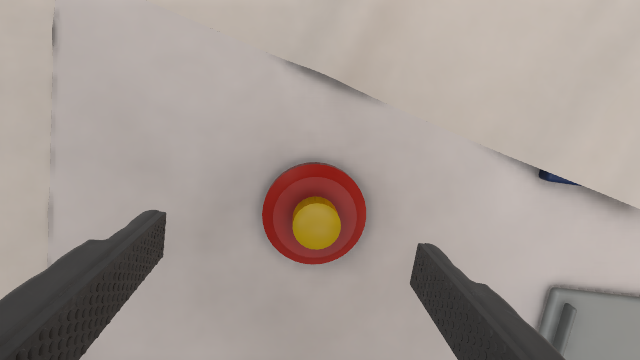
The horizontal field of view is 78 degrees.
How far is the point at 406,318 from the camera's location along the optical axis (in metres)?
0.278

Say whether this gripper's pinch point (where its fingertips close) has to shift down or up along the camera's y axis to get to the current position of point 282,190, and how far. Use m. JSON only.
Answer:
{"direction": "up", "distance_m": 0.029}

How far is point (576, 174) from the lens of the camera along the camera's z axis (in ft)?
0.820

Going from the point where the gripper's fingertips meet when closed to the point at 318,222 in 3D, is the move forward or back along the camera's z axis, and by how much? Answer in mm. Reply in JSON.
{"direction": "forward", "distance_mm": 21}

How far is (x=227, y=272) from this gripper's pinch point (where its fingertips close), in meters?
0.078

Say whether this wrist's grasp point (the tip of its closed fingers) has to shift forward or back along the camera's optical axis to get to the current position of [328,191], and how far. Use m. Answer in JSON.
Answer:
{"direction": "forward", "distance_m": 0.037}

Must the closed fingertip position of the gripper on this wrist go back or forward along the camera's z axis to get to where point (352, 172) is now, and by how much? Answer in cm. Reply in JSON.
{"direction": "forward", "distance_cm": 4.9}

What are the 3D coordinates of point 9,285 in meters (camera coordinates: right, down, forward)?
(-0.199, 0.068, 0.253)

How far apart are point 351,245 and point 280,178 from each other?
2.48 inches

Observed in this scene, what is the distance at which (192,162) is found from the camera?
0.805ft

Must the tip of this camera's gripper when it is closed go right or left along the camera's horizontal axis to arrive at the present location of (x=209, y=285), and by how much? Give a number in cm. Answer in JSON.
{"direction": "left", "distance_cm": 6.0}

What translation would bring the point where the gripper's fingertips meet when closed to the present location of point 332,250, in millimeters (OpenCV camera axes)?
(22, 9, 45)

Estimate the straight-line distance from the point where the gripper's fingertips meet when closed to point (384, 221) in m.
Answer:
0.081

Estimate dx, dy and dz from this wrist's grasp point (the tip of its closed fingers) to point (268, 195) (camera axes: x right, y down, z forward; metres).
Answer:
(-0.018, -0.026, 0.039)

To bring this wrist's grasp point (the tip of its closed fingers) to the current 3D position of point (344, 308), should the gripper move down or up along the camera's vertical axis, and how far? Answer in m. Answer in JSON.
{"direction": "down", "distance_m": 0.053}

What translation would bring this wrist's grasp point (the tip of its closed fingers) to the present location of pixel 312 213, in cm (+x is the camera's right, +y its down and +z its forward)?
(1.0, -1.7, 2.0)

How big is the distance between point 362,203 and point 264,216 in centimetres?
6.2

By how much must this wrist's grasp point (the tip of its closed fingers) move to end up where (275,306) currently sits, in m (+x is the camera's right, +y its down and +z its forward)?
(-0.016, 0.050, 0.064)

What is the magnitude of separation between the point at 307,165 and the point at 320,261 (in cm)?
6.3

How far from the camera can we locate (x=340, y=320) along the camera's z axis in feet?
0.901
